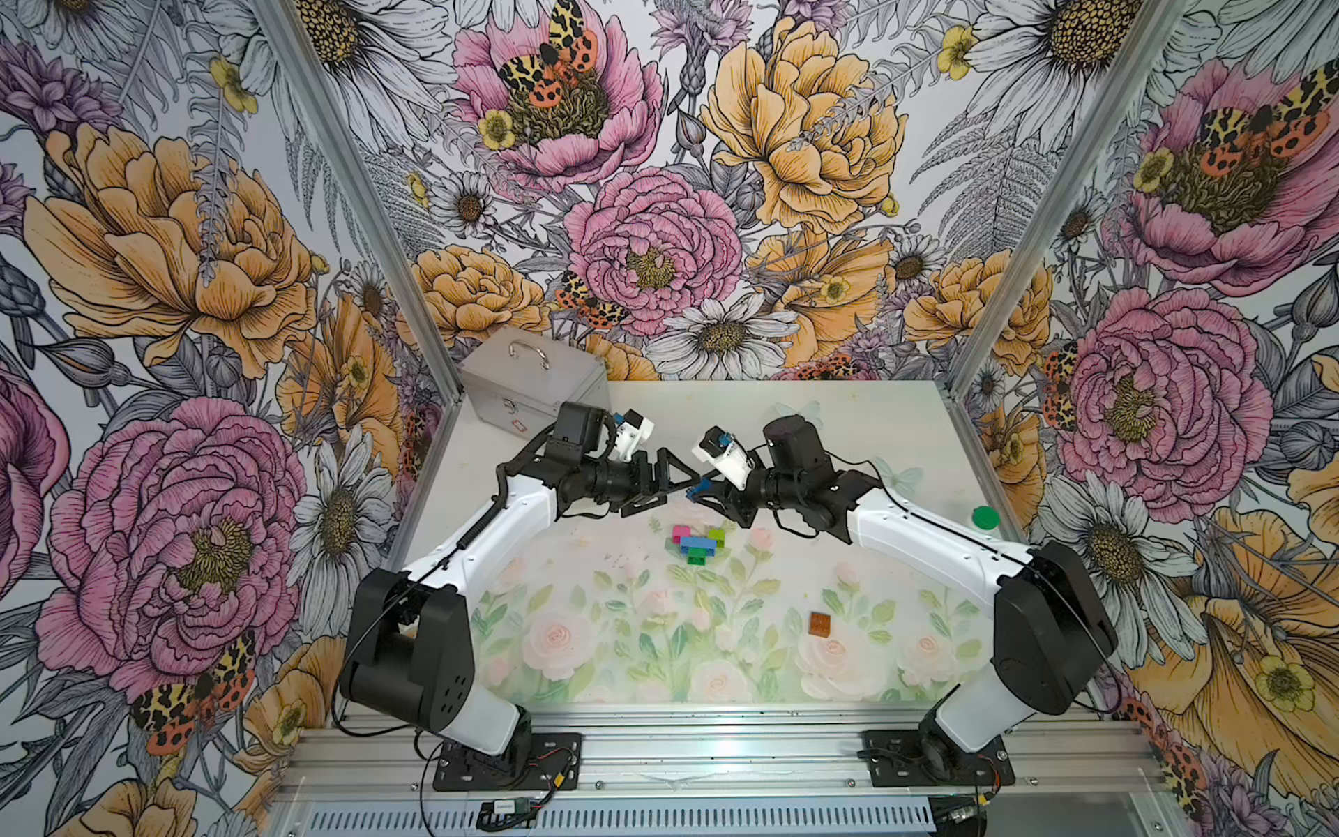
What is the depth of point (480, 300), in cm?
109.6
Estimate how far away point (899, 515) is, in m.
0.57
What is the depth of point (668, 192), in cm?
92.6
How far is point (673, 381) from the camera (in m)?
1.28
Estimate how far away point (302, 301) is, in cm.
78.7
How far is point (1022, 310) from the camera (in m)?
1.05
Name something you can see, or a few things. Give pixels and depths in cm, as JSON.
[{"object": "orange lego brick", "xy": [819, 623], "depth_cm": 86.9}, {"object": "aluminium front rail", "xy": [649, 756], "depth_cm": 77.3}]
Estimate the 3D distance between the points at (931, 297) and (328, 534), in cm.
119.0
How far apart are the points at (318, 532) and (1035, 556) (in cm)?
94.9
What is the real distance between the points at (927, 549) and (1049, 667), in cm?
13.6
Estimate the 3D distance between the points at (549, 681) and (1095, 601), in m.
0.72
